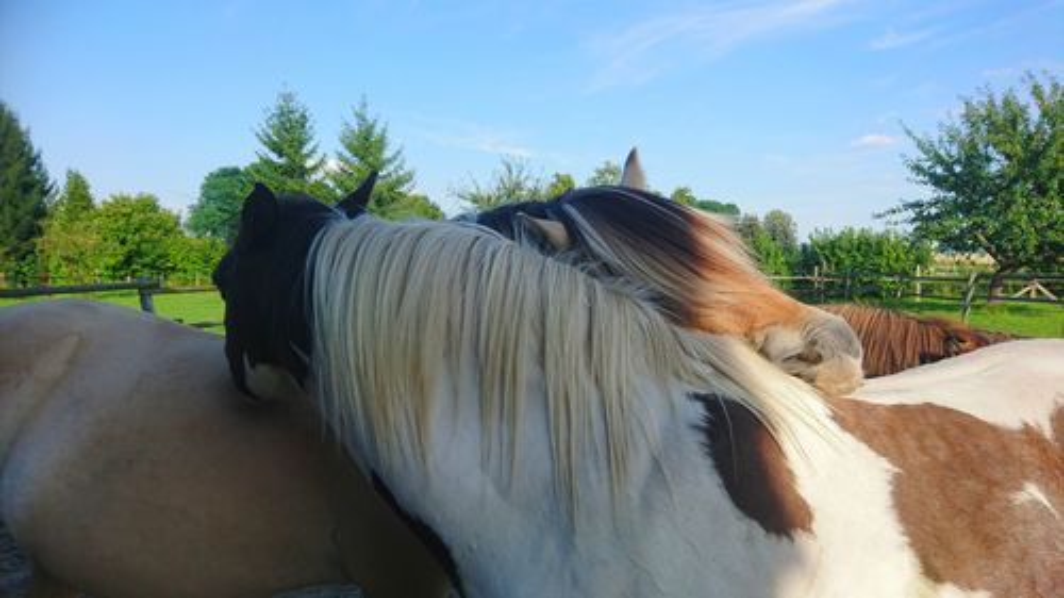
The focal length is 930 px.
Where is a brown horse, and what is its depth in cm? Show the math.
Location: (909, 337)
Edge pixels: (820, 307), (1011, 339)
Size in the image = √((1011 - 820)² + (339 - 307)²) = 194 px
Actual size ≈ 55.5 cm
Distance from the camera = focal length × actual size / size in the image = 930 × 55.5 / 194 = 266.1 cm
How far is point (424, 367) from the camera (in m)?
1.640
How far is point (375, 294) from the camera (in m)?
1.658
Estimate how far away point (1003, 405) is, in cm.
186.3
